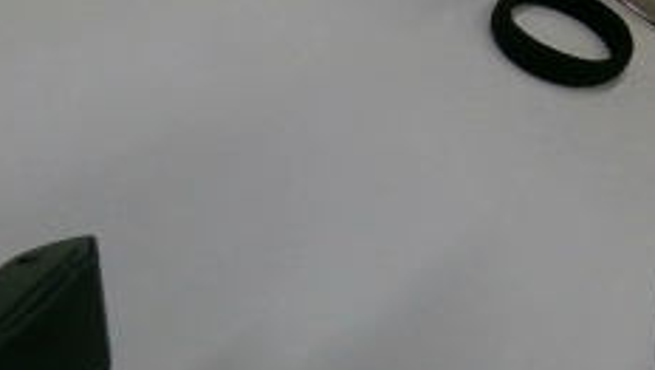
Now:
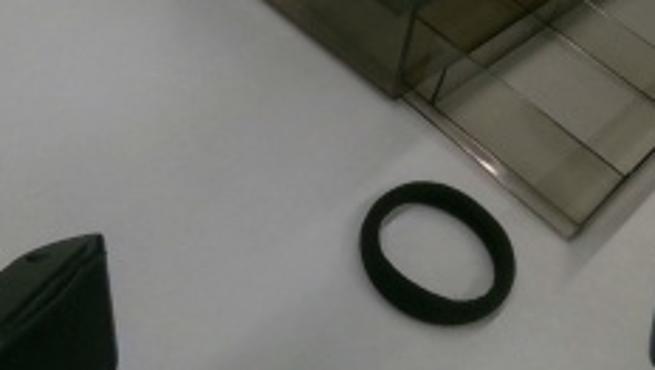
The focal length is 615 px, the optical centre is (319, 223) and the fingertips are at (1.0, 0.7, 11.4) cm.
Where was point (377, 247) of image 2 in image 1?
[510, 19]
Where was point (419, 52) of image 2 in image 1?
out of view
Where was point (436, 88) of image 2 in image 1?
out of view
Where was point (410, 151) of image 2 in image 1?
out of view
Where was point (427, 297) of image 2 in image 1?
[557, 58]
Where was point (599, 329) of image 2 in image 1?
out of view
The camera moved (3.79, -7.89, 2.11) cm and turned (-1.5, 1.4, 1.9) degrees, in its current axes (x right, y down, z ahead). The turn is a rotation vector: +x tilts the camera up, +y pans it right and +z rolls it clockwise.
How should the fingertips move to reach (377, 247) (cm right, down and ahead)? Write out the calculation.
In image 1: (510, 19)
Lens distortion: small
Corrected for the turn = (510, 19) rotated by (1.5, -1.4, -1.9) degrees = (488, -4)
Shift in y = -4 - 247 = -251 px
Pixels from centre = -4 - 223 = -227 px
Depth = (focal length * move down - pixels from centre * move ahead) / shift = (615 * (-7.89) - (-227) * 2.11) / (-251) = (-4852.35 - (-478.97)) / (-251) = -4373.38 / (-251) = 17.4 cm
Right of the camera = (x - centre x) * depth / focal length = (377 - 319) * 17.4 / 615 = 1.6 cm
Down from the camera = (y - centre y) * depth / focal length = (247 - 223) * 17.4 / 615 = 0.7 cm
Offset = (right, down, depth) - fingertips = (1.6, 0.7, 17.4) - (1.0, 0.7, 11.4) = (0.6, 0.0, 6.0) cm
Between the fingers? no
